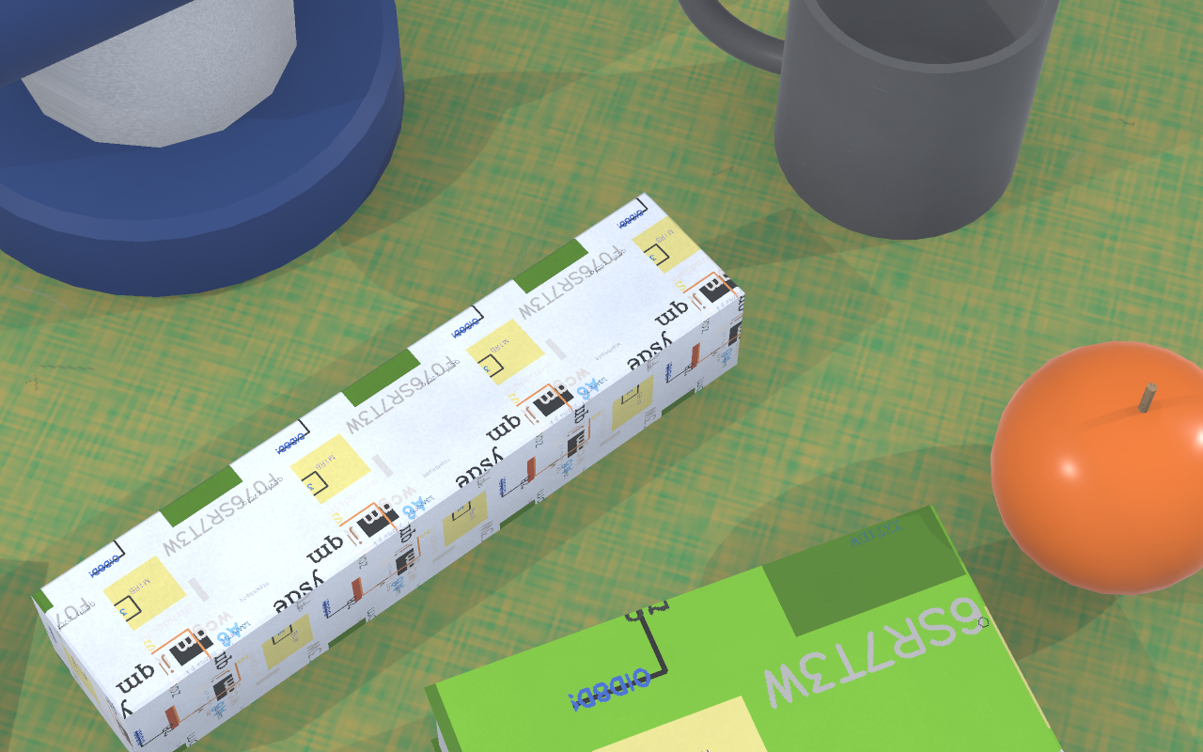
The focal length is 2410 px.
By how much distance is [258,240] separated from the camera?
2.140 ft

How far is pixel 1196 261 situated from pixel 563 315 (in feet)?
0.611

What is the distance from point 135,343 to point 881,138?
210 millimetres

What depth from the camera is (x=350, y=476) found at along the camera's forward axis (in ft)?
1.955

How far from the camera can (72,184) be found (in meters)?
0.643

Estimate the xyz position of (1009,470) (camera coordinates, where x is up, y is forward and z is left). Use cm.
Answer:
(-2.3, 59.6, -10.1)

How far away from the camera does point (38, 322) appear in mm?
662

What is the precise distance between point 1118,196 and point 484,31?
0.630 ft

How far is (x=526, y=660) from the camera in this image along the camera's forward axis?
57.5 centimetres

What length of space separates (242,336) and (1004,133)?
0.215 meters

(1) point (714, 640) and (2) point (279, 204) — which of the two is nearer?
(1) point (714, 640)

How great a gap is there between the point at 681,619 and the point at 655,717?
2.6 cm

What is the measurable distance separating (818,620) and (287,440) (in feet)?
0.457

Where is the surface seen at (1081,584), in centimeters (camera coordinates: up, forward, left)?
(-5.2, 60.0, -12.0)

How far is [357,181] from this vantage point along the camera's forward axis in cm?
66.9

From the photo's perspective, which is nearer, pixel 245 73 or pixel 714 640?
pixel 714 640

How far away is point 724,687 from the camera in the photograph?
1.877ft

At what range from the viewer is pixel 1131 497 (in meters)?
0.577

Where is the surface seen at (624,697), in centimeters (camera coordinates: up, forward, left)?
(-7.6, 57.0, -0.5)

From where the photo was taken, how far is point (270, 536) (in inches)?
23.11
